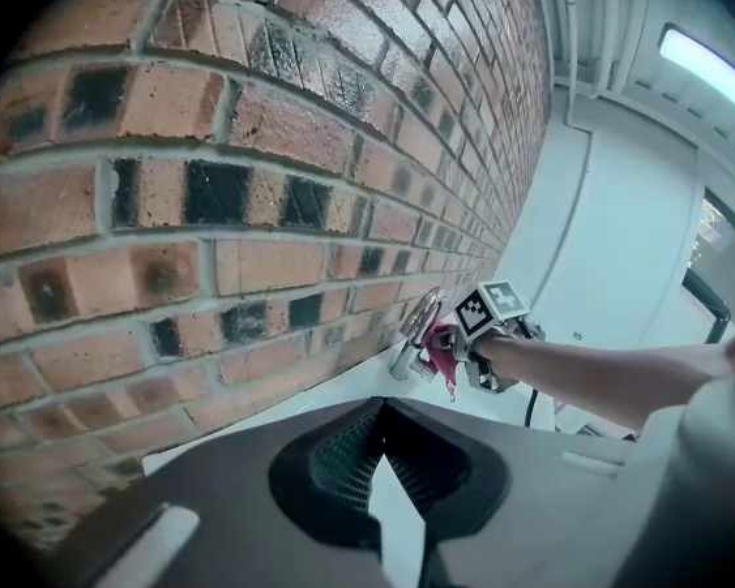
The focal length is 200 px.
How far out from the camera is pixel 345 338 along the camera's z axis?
0.322 m

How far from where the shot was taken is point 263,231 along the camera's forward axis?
0.513 feet

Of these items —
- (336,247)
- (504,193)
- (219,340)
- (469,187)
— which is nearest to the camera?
(219,340)

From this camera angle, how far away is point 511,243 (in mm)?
1311

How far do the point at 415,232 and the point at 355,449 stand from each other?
31.8 centimetres

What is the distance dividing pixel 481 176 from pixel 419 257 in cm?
28.8

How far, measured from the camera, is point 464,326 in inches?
10.34

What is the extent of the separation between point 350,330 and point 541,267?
1.597m

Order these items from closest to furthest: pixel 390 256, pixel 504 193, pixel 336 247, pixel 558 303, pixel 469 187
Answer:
pixel 336 247 < pixel 390 256 < pixel 469 187 < pixel 504 193 < pixel 558 303

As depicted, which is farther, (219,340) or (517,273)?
(517,273)

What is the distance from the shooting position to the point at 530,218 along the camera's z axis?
1183mm

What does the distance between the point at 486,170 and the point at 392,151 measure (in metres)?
0.377

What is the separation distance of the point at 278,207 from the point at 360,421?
0.556 feet

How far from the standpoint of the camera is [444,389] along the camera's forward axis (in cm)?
46.7

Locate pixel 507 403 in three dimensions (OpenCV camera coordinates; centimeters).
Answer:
(42.9, 33.6, 47.0)

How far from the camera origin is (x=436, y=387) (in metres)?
0.461

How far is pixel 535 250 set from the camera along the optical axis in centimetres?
118.8

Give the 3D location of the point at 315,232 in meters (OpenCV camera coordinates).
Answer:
(-0.053, -0.062, 0.194)

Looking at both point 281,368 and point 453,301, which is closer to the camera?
point 281,368

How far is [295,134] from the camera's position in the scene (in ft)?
0.436

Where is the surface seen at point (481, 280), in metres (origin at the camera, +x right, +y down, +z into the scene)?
(0.670, -0.085, 1.061)

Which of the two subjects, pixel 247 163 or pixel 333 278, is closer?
pixel 247 163

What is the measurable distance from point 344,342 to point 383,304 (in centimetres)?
9.9
